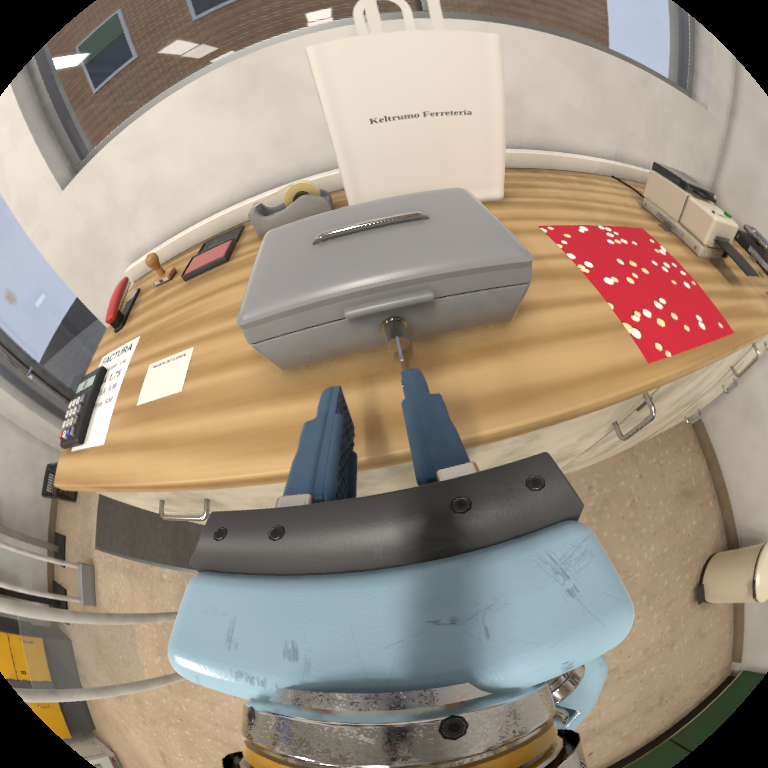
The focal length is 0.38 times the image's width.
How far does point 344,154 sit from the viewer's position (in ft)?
1.036

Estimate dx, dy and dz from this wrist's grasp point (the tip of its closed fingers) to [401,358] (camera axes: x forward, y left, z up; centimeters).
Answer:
(5.0, -1.6, 2.7)

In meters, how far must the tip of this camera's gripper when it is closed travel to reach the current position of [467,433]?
0.094

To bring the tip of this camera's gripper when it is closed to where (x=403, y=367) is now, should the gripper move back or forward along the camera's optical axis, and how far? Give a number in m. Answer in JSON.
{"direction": "forward", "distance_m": 0.057}

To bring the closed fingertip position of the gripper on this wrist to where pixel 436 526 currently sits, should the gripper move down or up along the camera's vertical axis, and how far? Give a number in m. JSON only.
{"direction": "down", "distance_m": 0.020}

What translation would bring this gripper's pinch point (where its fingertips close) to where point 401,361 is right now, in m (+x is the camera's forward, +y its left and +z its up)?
(0.050, -0.016, 0.025)

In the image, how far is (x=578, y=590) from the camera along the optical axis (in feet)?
0.104

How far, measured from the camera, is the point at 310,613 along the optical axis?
1.57 inches

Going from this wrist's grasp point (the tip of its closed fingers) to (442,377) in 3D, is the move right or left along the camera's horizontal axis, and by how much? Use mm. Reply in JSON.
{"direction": "right", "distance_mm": 53}

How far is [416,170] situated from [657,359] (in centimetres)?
40.6

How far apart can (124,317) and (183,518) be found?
440 millimetres

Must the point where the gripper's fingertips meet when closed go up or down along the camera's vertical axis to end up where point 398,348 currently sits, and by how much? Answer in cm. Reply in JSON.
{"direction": "up", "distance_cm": 3.5}

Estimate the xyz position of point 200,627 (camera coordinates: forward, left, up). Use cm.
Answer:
(3.6, 3.8, -5.0)

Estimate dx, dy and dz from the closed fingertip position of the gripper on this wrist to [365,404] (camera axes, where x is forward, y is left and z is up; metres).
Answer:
(0.087, 0.011, -0.008)

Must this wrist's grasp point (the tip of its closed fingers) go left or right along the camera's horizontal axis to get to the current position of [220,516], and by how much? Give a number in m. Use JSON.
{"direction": "left", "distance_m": 0.042}

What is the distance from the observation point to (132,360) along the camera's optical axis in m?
0.354

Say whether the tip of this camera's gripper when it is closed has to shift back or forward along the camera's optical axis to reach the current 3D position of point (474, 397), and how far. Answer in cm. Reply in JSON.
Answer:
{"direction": "forward", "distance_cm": 7.3}

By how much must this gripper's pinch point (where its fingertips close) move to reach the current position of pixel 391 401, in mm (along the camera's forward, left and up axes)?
(84, -10, -6)

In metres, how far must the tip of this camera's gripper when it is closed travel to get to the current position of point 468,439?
0.096

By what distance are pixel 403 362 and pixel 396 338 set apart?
0.021 metres
